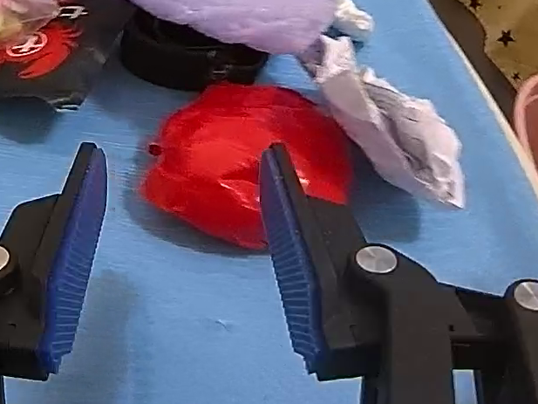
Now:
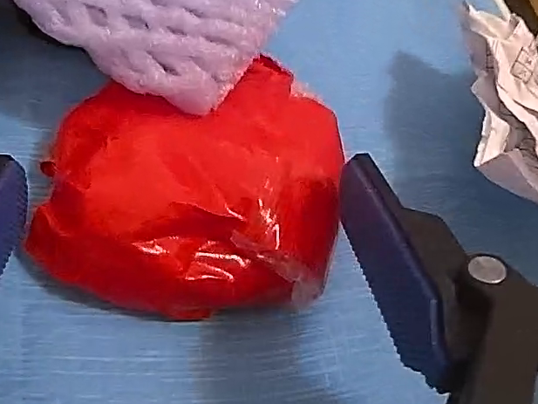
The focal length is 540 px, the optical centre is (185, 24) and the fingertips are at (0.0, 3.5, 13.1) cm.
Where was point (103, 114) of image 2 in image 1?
[198, 111]
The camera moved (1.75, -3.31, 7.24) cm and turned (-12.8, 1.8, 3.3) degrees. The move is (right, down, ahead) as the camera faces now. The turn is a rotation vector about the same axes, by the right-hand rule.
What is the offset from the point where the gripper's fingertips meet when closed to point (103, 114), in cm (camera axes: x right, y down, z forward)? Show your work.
Match in image 1: (198, 111)
Lens distortion: small
With the camera's turn undone = (198, 111) rotated by (12.8, -1.8, -3.3) degrees = (182, -11)
Parallax in y = -11 - 114 = -125 px
Pixels from centre = -11 - 24 = -35 px
Depth = (focal length * move down - pixels from centre * move ahead) / parallax = (540 * (-3.31) - (-35) * 7.24) / (-125) = (-1787.4 - (-253.4)) / (-125) = -1534 / (-125) = 12.3 cm
Right of the camera = (x - centre x) * depth / focal length = (103 - 185) * 12.3 / 540 = -1.9 cm
Down from the camera = (y - centre y) * depth / focal length = (114 - 24) * 12.3 / 540 = 2.0 cm
From the fingertips = (right, down, depth) - fingertips = (-1.9, 2.0, 12.3) - (0.0, 3.5, 13.1) = (-1.9, -1.5, -0.8) cm
Between the fingers? maybe
